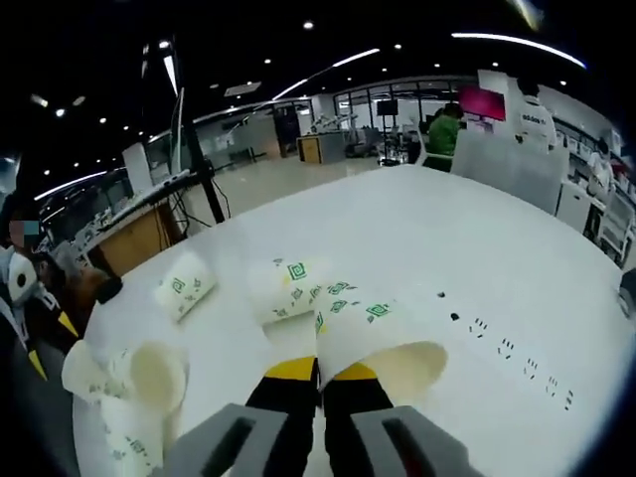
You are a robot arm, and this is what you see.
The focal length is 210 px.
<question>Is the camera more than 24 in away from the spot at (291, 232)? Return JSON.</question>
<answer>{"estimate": false}</answer>
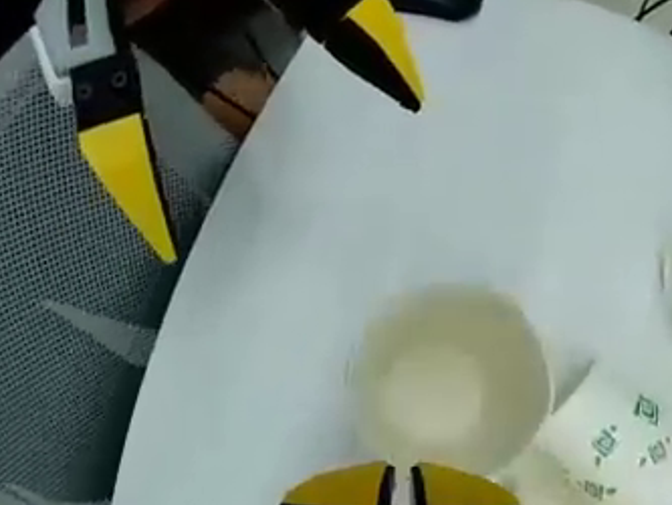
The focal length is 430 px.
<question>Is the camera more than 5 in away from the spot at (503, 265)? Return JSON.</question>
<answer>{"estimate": true}</answer>
